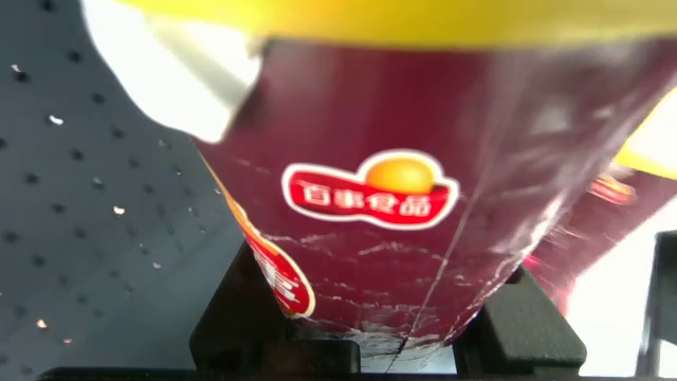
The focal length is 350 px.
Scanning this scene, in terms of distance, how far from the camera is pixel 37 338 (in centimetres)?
22.2

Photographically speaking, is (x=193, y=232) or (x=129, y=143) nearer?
(x=129, y=143)

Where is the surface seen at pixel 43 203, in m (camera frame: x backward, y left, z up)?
(-0.189, 0.162, -0.005)

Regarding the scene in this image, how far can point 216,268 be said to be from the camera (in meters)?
0.298

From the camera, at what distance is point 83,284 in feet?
0.761

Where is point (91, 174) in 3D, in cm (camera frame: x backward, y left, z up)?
(-20.3, 14.6, 1.2)

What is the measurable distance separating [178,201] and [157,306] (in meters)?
0.086

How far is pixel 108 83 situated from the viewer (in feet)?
0.616

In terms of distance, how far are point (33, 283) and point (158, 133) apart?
0.115 meters

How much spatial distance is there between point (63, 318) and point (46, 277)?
41 mm

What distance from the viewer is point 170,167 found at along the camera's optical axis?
0.815 ft

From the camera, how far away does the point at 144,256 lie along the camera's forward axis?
26.6 centimetres

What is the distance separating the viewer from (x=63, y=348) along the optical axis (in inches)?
9.54

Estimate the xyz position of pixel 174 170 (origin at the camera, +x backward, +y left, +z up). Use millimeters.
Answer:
(-253, 120, 17)

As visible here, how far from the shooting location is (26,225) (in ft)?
0.612

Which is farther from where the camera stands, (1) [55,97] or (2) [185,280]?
(2) [185,280]

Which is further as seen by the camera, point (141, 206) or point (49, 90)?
point (141, 206)

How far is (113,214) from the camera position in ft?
0.745

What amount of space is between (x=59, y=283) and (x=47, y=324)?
1.25 inches

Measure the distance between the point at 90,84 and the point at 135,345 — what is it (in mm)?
185

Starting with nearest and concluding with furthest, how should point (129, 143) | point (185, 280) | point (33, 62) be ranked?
point (33, 62) < point (129, 143) < point (185, 280)

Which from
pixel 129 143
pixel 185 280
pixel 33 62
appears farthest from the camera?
pixel 185 280

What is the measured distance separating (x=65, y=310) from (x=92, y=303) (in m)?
0.017
